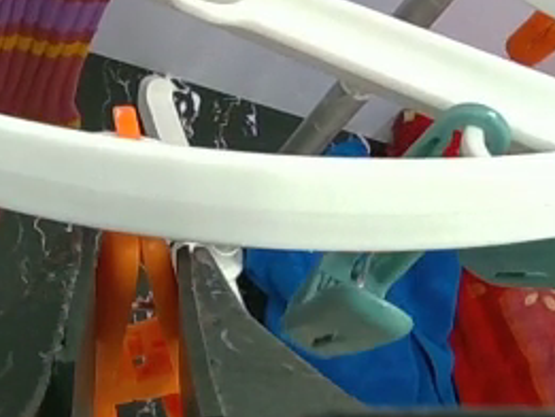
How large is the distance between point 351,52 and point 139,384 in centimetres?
7.2

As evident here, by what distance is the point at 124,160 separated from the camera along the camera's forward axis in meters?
0.116

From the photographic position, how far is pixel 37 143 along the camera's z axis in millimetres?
112

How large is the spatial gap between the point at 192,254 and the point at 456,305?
70.0 cm

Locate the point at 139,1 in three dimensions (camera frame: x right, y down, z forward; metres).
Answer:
(-0.127, -0.190, 0.742)

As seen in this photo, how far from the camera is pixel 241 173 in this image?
119 millimetres

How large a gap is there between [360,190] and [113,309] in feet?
0.143

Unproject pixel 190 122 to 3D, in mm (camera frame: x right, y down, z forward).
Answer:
(-87, -85, 809)

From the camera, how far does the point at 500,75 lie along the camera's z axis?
0.154m

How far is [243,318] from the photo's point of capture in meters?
0.106

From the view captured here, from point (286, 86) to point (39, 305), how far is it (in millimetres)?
768

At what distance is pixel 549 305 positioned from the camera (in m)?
0.771

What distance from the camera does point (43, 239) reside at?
65.9cm

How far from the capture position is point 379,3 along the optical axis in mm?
770

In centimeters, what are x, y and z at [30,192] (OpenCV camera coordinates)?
(-3.5, -0.2, 11.5)

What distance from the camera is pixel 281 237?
0.397 ft
